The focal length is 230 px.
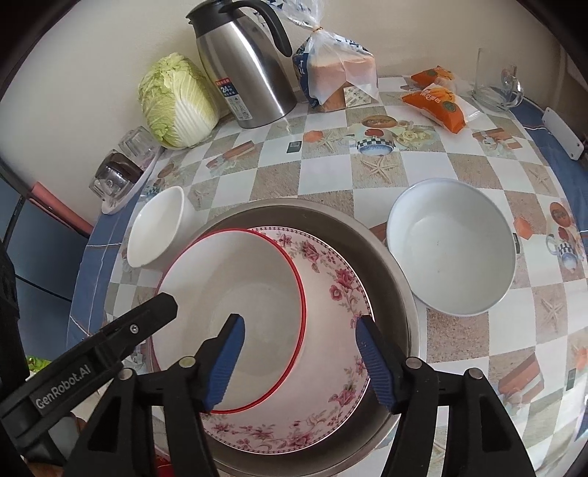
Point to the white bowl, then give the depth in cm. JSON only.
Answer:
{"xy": [450, 257], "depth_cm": 16.8}

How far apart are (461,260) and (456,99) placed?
25.5cm

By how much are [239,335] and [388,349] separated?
0.226 ft

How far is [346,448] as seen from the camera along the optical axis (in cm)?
10.3

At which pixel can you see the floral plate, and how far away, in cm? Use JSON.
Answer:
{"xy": [331, 294], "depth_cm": 16.8}

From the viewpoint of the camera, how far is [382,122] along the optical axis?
27.5 centimetres

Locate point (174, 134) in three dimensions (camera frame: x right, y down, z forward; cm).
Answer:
(-24.2, -24.5, 34.4)

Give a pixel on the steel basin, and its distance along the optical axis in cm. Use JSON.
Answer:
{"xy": [401, 294], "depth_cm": 13.1}

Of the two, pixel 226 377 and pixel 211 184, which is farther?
pixel 211 184

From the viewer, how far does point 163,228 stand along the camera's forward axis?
30.0cm

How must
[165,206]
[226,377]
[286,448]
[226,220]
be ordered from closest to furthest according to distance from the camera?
[226,377] < [286,448] < [226,220] < [165,206]

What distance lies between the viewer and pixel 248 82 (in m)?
0.279

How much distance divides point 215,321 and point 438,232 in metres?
0.213

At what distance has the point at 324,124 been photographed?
0.305 meters

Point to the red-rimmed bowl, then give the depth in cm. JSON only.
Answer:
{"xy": [250, 287], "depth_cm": 18.9}

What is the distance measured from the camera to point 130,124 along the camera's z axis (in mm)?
454

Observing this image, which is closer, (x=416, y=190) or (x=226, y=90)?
(x=416, y=190)

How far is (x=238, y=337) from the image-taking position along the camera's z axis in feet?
0.332

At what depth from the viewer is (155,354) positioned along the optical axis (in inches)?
4.76

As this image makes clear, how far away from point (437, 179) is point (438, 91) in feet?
0.700

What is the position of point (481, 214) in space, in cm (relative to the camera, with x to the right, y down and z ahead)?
(15.9, -3.9, 14.4)

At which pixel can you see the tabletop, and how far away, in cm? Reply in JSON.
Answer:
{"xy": [459, 338], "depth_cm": 15.3}
